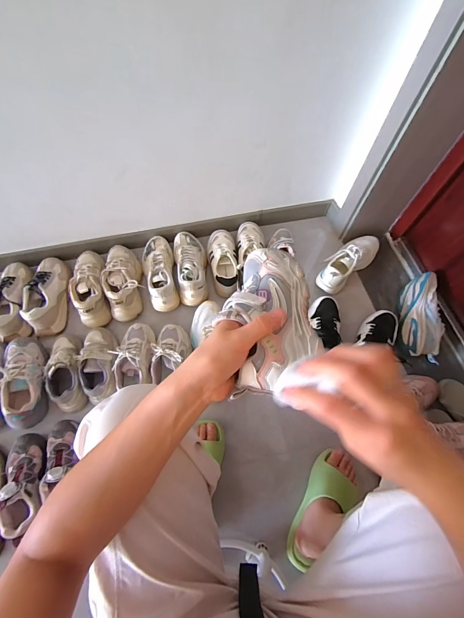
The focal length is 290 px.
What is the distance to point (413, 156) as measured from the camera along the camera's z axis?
788 mm

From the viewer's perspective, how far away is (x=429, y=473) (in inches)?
9.09

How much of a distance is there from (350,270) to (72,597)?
0.91m

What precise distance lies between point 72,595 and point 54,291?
760 millimetres

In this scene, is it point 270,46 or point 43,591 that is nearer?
point 43,591

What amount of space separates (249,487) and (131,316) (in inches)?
22.24

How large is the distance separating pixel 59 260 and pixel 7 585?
872 millimetres

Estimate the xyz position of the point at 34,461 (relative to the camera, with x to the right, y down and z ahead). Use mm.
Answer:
(-467, 362, 679)

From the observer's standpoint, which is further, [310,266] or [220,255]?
[310,266]

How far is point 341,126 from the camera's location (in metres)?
0.79

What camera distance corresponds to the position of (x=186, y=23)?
561 millimetres

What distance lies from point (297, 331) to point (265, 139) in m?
0.69

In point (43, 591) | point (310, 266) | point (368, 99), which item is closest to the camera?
point (43, 591)

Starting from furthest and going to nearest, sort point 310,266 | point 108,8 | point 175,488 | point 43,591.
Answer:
point 310,266 → point 108,8 → point 175,488 → point 43,591

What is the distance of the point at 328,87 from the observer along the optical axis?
0.71 m

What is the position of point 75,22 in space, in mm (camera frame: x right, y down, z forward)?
(-287, -525, 525)

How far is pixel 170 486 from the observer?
0.34 m

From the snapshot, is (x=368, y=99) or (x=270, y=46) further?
(x=368, y=99)

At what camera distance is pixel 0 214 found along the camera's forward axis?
928 millimetres

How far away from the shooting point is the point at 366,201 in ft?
2.99

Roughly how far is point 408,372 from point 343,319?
0.24 meters

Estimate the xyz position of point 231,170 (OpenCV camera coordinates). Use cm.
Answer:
(-0.2, -41.4, 85.4)

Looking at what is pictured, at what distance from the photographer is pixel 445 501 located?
241mm
